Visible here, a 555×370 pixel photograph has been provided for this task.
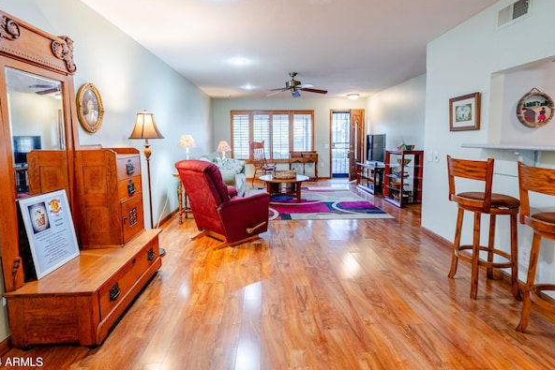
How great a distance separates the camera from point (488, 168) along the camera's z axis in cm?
227

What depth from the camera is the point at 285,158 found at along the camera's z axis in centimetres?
942

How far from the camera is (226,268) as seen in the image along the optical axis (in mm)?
3071

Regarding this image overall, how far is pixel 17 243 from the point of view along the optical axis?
1869 mm

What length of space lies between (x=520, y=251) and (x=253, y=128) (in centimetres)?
758

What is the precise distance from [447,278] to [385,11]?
2.55 metres

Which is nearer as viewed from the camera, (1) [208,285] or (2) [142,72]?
(1) [208,285]

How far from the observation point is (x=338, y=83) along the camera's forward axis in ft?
22.5

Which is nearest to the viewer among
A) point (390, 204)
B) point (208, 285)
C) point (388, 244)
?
point (208, 285)

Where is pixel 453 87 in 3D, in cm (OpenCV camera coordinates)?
(199, -110, 352)

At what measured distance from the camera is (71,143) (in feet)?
7.64

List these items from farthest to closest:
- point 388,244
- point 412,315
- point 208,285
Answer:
point 388,244 > point 208,285 > point 412,315

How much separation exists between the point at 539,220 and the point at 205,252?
2.93 meters

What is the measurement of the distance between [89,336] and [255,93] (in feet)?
23.2

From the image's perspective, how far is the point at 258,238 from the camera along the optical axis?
3.99 m

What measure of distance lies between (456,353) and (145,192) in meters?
3.71

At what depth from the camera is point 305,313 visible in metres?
2.26

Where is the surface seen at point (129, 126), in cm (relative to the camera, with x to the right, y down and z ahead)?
(-177, -70, 371)

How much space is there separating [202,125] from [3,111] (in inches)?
239

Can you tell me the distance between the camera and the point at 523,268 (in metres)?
2.62

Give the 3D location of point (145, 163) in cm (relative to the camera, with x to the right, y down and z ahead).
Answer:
(-177, -29, 418)

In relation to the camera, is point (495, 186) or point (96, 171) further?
point (495, 186)

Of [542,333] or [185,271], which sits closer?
[542,333]
